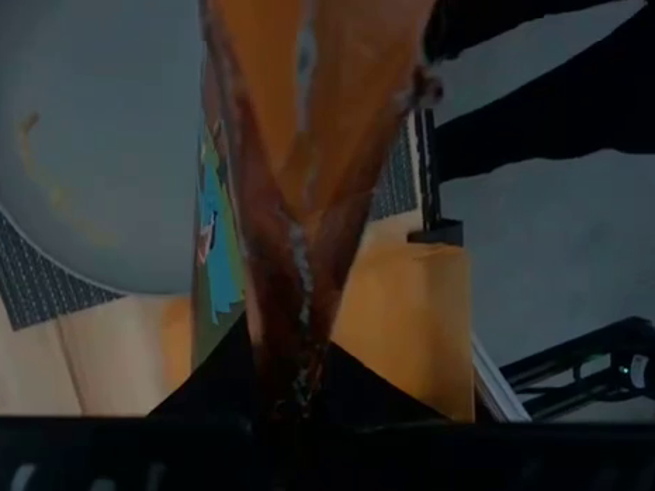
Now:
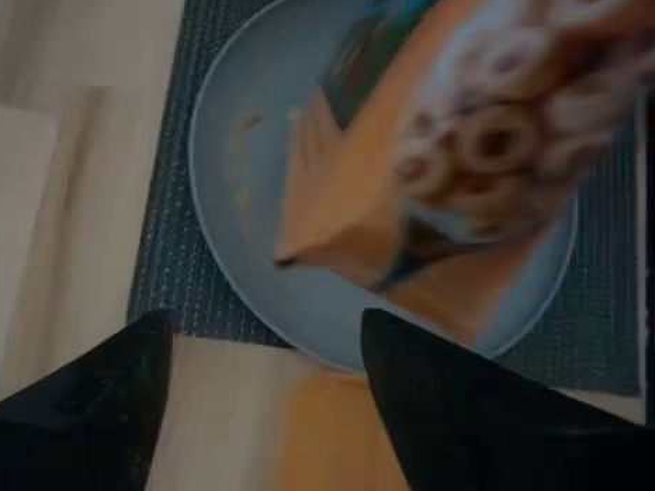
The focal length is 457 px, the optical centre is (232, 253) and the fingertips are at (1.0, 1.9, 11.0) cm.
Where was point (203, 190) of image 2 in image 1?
[17, 207]
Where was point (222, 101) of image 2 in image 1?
out of view
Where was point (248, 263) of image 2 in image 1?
[86, 252]
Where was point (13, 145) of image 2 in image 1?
out of view
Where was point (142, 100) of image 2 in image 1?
out of view
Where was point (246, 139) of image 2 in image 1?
[33, 140]
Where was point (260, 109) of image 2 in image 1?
[33, 107]
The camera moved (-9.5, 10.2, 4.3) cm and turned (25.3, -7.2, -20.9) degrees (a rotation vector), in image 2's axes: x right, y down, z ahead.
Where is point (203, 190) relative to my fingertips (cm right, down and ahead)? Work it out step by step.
Same point in image 1: (17, 207)
Lens distortion: small
Corrected for the turn = (17, 207) rotated by (-25.3, 7.2, 20.9) degrees = (73, 344)
Disparity in y = 344 - 190 = 154 px
Pixels from centre = 344 - 253 = 91 px
Depth = (focal length * move down - pixels from centre * move ahead) / disparity = (457 * 10.2 - 91 * 4.3) / 154 = (4661.4 - 391.3) / 154 = 4270.1 / 154 = 27.7 cm
Right of the camera = (x - centre x) * depth / focal length = (203 - 232) * 27.7 / 457 = -1.8 cm
Down from the camera = (y - centre y) * depth / focal length = (190 - 253) * 27.7 / 457 = -3.8 cm
From the fingertips = (right, down, depth) - fingertips = (-1.8, -3.8, 27.7) - (1.0, 1.9, 11.0) = (-2.8, -5.7, 16.7) cm
Would the fingertips close on that exact spot? no
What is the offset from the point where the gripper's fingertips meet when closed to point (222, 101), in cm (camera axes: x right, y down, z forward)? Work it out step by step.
Same point in image 1: out of view, so can't triangulate
Estimated depth: about 29.4 cm
Right of the camera = (x - centre x) * depth / focal length = (222 - 232) * 29.4 / 457 = -0.6 cm
Down from the camera = (y - centre y) * depth / focal length = (101 - 253) * 29.4 / 457 = -9.8 cm
From the fingertips = (right, down, depth) - fingertips = (-0.6, -9.8, 29.4) - (1.0, 1.9, 11.0) = (-1.6, -11.7, 18.4) cm
Would the fingertips close on that exact spot? no
